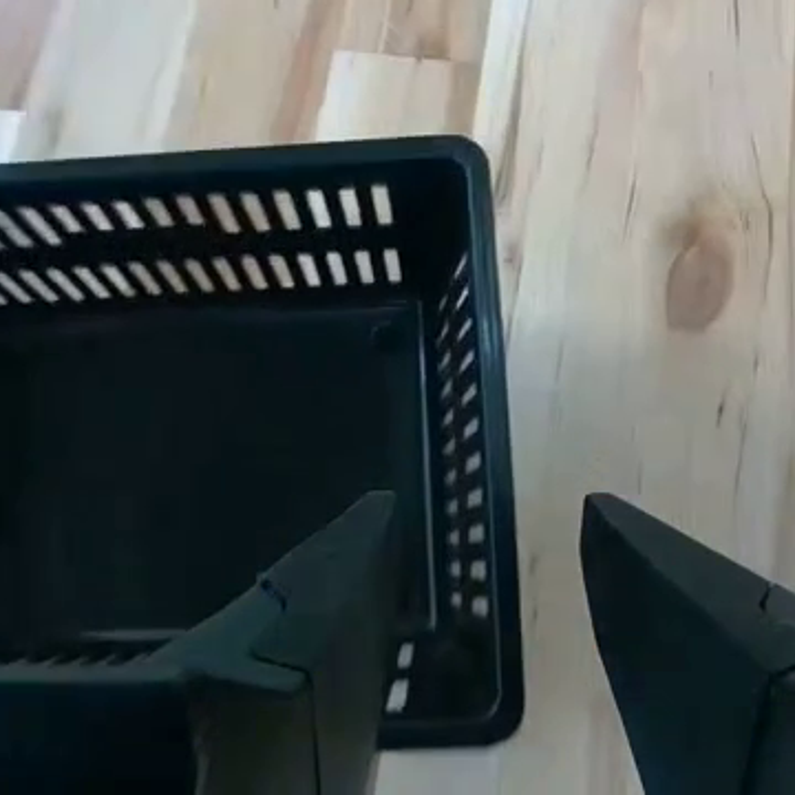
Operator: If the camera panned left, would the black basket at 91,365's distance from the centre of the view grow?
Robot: no
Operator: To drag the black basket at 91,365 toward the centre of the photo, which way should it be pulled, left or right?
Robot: right
